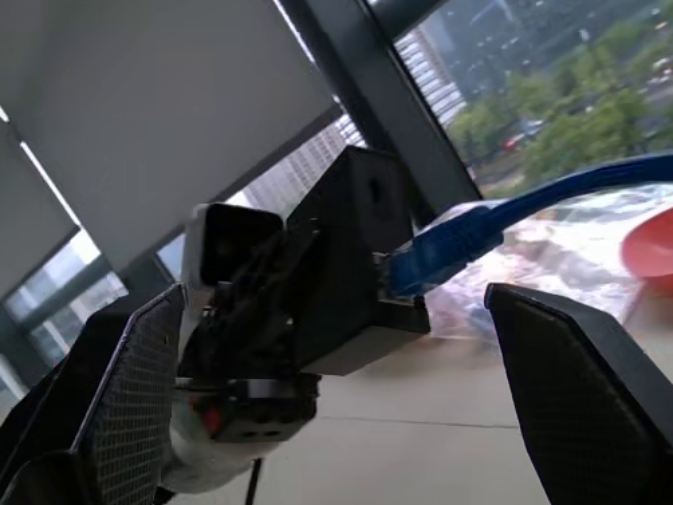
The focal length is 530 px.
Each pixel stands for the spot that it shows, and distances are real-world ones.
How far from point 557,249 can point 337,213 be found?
0.480 meters

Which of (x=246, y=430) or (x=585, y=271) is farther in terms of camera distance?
(x=585, y=271)

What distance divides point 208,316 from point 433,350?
16.95 inches

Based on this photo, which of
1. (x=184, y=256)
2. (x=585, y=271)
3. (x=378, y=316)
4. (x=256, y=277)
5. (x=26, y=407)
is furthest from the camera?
(x=585, y=271)

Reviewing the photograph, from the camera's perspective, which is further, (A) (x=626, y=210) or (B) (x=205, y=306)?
(A) (x=626, y=210)

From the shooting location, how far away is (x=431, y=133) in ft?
3.653

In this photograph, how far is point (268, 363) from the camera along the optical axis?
0.190 meters

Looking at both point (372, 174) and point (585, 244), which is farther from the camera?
point (585, 244)

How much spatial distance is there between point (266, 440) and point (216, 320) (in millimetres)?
58

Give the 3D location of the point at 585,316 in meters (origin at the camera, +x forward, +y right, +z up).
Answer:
(0.080, 0.036, -0.010)

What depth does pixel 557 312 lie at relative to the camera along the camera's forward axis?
83 millimetres

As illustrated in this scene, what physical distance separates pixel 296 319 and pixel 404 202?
1.95 inches

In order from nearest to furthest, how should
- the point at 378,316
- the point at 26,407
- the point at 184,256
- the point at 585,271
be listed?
the point at 26,407 < the point at 378,316 < the point at 184,256 < the point at 585,271

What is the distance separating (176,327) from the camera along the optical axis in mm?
97

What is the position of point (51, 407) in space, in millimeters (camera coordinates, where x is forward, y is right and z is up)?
(60, -34, -19)

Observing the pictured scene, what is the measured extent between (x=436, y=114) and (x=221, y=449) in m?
1.036

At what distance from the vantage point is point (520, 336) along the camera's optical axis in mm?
92

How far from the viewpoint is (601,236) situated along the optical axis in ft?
1.871

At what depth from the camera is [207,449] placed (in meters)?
0.229

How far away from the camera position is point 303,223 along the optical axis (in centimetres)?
16.2

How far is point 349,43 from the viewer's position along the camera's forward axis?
1.058 meters

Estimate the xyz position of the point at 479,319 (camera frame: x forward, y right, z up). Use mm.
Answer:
(550, 144, -69)

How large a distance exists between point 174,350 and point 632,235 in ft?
1.688
